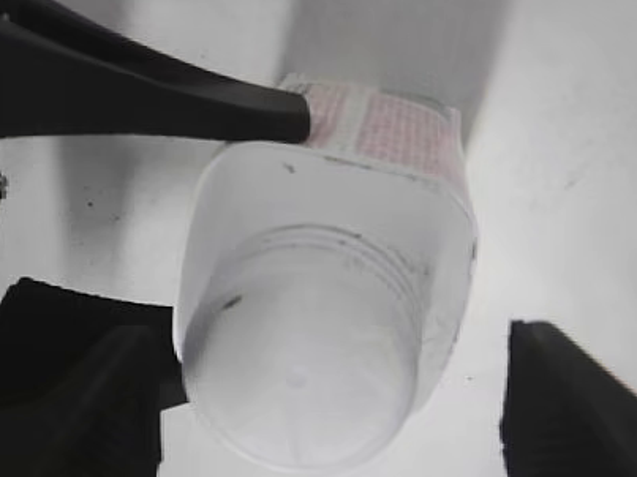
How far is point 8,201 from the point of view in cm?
26.5

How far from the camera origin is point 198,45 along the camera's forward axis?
9.19 inches

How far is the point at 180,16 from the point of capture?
0.23 metres

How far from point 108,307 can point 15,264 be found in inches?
3.70

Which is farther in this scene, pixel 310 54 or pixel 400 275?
pixel 310 54

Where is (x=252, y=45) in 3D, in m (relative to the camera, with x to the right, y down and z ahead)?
(-0.020, -0.058, 0.231)

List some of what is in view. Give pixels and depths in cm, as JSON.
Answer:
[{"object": "cap", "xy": [307, 373], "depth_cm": 12.7}]

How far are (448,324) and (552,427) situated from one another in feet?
0.17

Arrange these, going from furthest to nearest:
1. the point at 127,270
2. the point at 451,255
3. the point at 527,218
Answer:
the point at 127,270 → the point at 527,218 → the point at 451,255

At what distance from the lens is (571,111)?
22.5 centimetres

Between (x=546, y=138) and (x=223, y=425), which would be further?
(x=546, y=138)

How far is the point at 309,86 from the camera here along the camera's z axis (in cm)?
21.7

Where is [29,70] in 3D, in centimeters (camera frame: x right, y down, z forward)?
(-5.1, -3.0, 13.8)

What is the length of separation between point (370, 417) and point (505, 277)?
0.434 feet

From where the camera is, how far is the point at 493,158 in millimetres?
234

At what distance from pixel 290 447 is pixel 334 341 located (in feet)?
0.07

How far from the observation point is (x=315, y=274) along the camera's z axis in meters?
0.13

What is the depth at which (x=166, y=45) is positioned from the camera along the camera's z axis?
0.771 feet
